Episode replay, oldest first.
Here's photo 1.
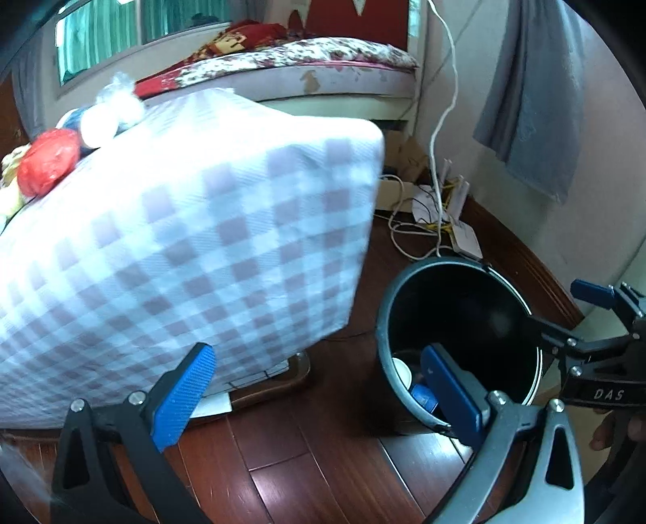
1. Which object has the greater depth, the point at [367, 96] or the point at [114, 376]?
point at [367, 96]
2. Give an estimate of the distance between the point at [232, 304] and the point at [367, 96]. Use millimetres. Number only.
826
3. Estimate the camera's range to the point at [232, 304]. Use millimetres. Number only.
155
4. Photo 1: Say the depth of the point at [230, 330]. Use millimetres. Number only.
174
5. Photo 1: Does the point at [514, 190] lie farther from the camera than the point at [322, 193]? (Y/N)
Y.
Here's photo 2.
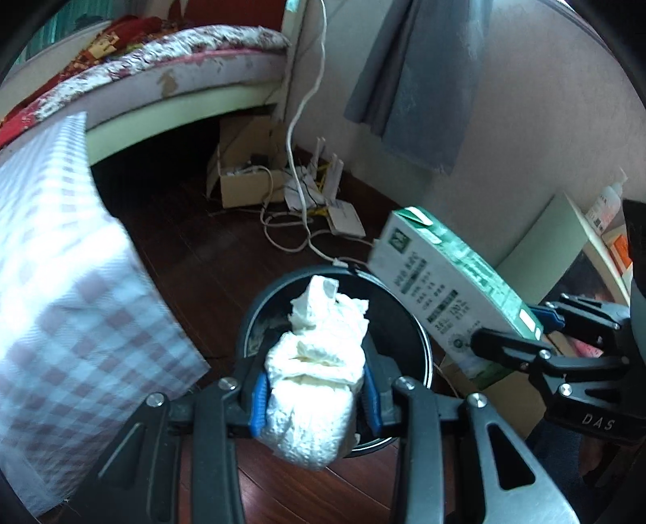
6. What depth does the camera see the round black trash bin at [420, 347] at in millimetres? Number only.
292
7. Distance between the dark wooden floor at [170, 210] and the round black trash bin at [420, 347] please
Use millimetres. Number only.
787
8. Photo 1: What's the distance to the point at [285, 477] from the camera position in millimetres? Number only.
319
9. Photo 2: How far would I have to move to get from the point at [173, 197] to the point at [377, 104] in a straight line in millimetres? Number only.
699
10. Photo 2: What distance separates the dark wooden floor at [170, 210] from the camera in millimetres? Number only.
687
